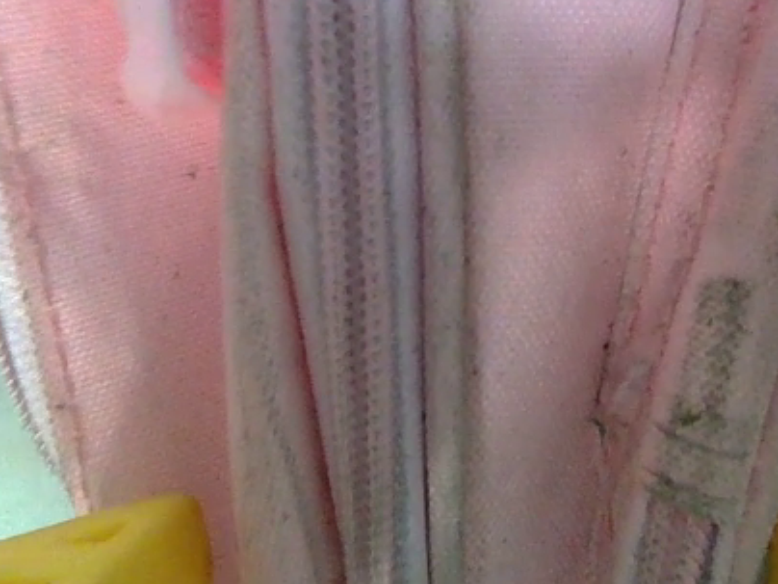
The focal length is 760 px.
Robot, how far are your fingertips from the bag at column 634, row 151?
5.0 centimetres.
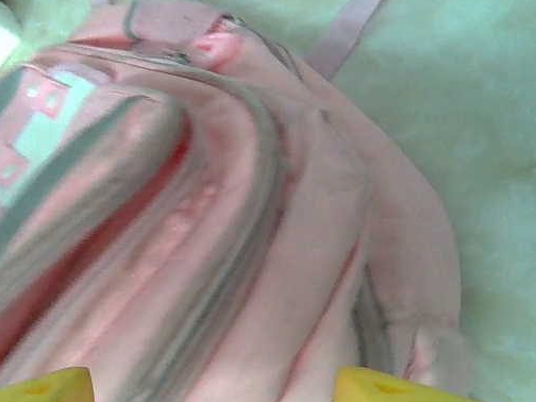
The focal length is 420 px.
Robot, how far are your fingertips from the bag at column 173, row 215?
7.9 centimetres.
